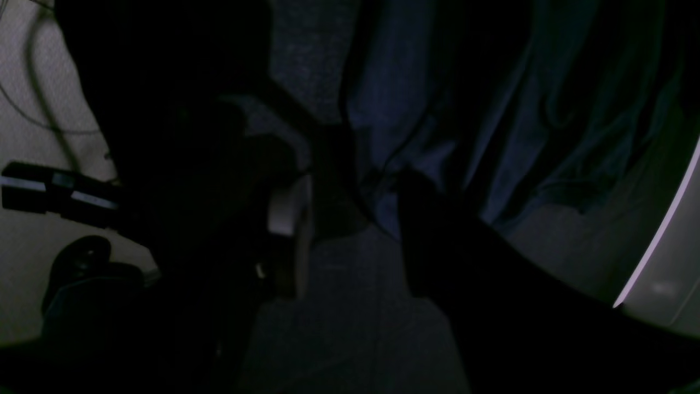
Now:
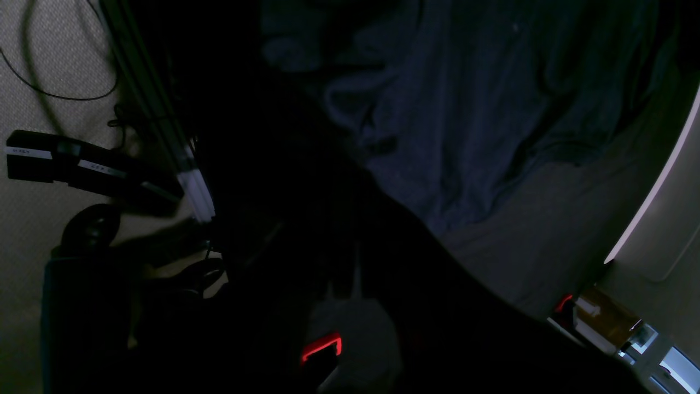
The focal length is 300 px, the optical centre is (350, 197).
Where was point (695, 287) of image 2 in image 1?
out of view
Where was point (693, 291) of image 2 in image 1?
out of view
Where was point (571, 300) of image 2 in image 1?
hidden
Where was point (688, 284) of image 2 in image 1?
out of view
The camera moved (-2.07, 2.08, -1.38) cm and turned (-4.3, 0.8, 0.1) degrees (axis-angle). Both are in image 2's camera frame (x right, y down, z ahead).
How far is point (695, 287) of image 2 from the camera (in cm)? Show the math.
Match in image 1: out of view, so can't triangulate
Depth ≈ 65.5 cm
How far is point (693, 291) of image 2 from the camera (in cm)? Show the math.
Match in image 1: out of view, so can't triangulate
Depth ≈ 66.0 cm
